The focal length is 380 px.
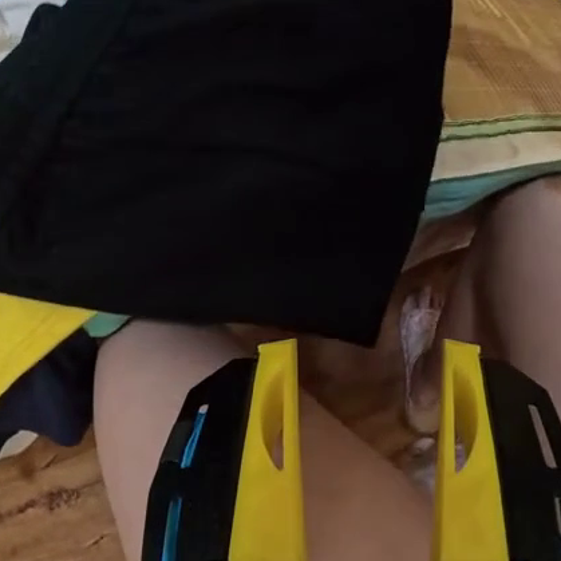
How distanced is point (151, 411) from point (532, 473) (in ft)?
0.645

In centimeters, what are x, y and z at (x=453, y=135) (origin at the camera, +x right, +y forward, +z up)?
(12.1, 25.3, 11.3)

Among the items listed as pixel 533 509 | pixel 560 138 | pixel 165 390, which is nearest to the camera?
pixel 533 509

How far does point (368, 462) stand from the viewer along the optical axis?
21.4cm

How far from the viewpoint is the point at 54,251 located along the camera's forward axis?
20.4 cm

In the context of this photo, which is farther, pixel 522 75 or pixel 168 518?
pixel 522 75

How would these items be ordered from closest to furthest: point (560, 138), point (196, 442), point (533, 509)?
point (533, 509) → point (196, 442) → point (560, 138)

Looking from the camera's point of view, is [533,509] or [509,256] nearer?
[533,509]

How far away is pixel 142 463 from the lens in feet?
0.619

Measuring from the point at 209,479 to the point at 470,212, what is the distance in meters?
0.317

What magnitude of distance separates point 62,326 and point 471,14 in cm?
44.2

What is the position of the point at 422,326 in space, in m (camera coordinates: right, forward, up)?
(0.311, 0.783, -0.096)

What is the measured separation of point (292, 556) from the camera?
58mm

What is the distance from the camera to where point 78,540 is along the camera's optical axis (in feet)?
2.470

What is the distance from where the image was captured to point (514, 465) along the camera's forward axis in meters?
0.063

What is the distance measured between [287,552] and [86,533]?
1.023 m

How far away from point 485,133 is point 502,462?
26.8cm

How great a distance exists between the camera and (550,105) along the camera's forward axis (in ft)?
0.884

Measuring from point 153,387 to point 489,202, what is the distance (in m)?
0.301

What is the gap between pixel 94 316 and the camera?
23.8 cm

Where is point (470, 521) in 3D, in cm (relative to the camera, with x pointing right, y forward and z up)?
(3.5, 5.5, -4.6)

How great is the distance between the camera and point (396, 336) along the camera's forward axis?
2.636 feet

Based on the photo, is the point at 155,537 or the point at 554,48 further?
the point at 554,48
